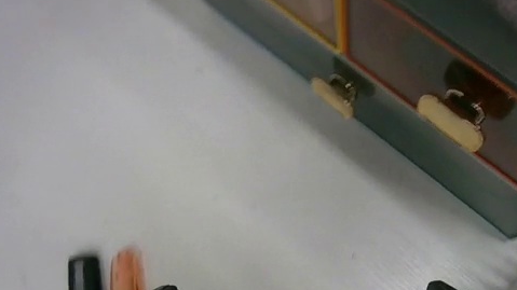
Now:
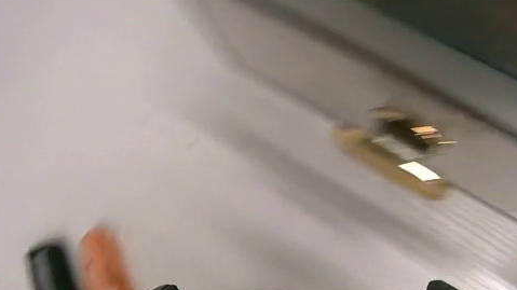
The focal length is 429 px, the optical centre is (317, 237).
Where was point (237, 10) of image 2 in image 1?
[265, 107]
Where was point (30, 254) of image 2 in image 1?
[70, 262]
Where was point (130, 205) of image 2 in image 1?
[156, 237]
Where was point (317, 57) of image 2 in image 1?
[318, 153]
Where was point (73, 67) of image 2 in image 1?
[133, 124]
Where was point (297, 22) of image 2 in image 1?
[307, 124]
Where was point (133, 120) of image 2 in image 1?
[171, 173]
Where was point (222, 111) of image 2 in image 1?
[240, 179]
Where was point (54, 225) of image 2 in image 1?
[94, 242]
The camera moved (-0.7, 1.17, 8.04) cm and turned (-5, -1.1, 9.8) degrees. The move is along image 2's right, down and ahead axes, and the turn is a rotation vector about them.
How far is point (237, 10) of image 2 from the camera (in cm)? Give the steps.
In image 1: (265, 107)
Lens distortion: small
Corrected for the turn = (265, 107) rotated by (5, 1.1, -9.8) degrees = (247, 76)
Disparity in y = 76 - 10 = 66 px
Pixels from centre = 76 - 237 = -161 px
Depth = (focal length * move down - pixels from centre * move ahead) / disparity = (429 * 1.17 - (-161) * 8.04) / 66 = (501.93 - (-1294.44)) / 66 = 1796.37 / 66 = 27.2 cm
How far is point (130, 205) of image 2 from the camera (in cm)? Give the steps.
In image 1: (156, 237)
Lens distortion: small
Corrected for the turn = (156, 237) rotated by (5, 1.1, -9.8) degrees = (164, 226)
Disparity in x = 164 - 130 = 34 px
Pixels from centre = 164 - 317 = -153 px
Depth = (focal length * move right - pixels from centre * move ahead) / disparity = (429 * (-0.7) - (-153) * 8.04) / 34 = (-300.3 - (-1230.12)) / 34 = 929.82 / 34 = 27.3 cm
